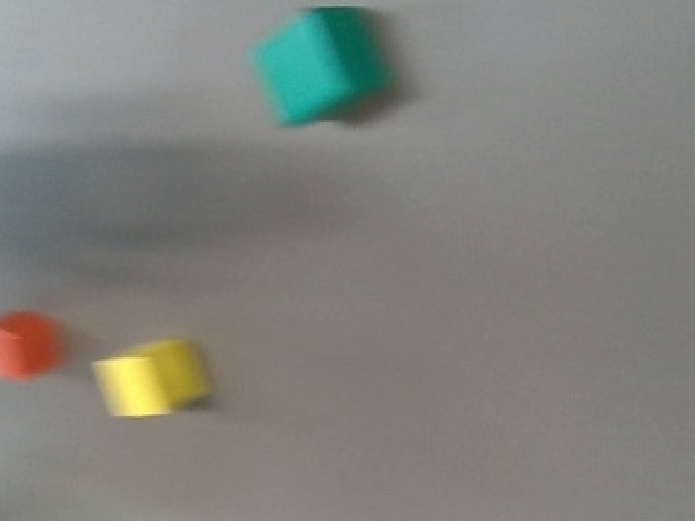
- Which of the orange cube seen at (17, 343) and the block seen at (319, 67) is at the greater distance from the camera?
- The orange cube.
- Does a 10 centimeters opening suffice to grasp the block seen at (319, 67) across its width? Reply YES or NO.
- YES.
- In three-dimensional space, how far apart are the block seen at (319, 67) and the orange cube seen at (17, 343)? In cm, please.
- 42 centimeters.
